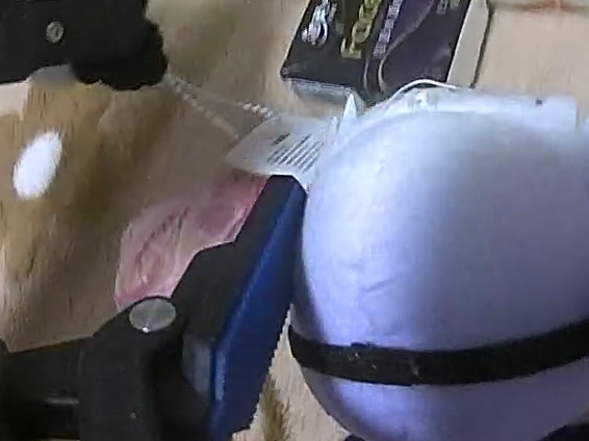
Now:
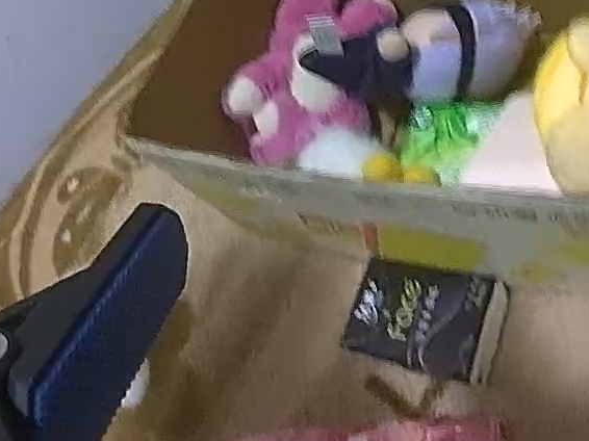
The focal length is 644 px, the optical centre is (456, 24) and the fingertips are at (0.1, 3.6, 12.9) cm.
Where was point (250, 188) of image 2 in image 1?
out of view
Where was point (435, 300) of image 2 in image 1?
[401, 7]
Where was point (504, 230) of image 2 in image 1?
out of view
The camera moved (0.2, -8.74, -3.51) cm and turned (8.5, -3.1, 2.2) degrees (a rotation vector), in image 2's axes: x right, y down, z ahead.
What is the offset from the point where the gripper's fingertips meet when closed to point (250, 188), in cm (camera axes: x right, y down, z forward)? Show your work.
Same point in image 1: out of view, so can't triangulate
Estimated depth ≈ 24.0 cm
Right of the camera ≈ -8.2 cm
Down from the camera ≈ 6.5 cm
Offset = (right, down, depth) - fingertips = (-8.2, 6.5, 24.0) - (0.1, 3.6, 12.9) = (-8.3, 2.9, 11.1) cm
Between the fingers? no
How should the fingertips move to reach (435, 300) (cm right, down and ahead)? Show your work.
Same point in image 1: (401, 7)
Lens distortion: too large to triangulate
Estimated depth ≈ 24.8 cm
Right of the camera ≈ -0.8 cm
Down from the camera ≈ 11.4 cm
Offset = (right, down, depth) - fingertips = (-0.8, 11.4, 24.8) - (0.1, 3.6, 12.9) = (-0.9, 7.8, 11.9) cm
Between the fingers? no
